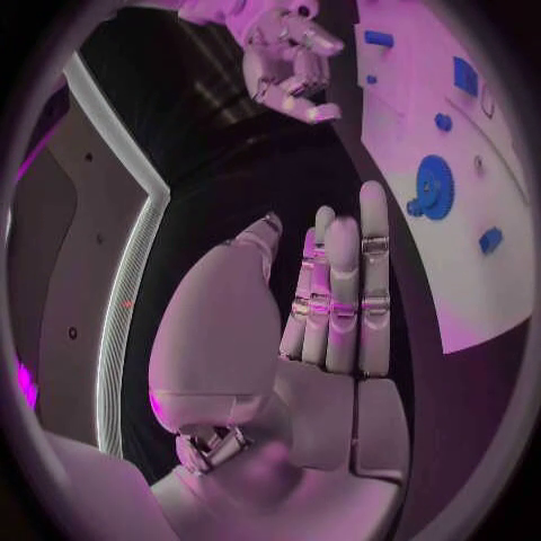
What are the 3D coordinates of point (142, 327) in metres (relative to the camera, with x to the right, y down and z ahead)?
(-0.933, 0.331, 0.827)

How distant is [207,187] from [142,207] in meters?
0.76

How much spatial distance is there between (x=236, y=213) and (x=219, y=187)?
12.93 inches

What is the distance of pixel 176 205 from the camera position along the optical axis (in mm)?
1189

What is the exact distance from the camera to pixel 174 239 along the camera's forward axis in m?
1.01

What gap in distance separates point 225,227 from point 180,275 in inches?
14.69

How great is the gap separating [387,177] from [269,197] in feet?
2.21

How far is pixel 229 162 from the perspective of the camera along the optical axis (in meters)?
1.10

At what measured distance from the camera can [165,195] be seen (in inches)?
50.57

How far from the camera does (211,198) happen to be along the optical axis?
3.315ft

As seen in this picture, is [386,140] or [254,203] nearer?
[386,140]

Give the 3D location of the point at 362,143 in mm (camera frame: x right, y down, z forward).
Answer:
(216, -243, 278)

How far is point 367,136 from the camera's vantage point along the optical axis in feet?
0.79

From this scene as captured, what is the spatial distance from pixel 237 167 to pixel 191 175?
58.0 centimetres

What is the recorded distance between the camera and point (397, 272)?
0.751 feet

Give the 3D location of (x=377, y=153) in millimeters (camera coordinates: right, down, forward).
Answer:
(211, -188, 228)

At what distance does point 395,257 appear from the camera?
23.3 cm

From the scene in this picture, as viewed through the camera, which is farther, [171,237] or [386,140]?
[171,237]

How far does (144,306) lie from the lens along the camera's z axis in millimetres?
890

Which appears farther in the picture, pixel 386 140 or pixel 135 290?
pixel 135 290

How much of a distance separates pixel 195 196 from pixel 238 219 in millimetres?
573
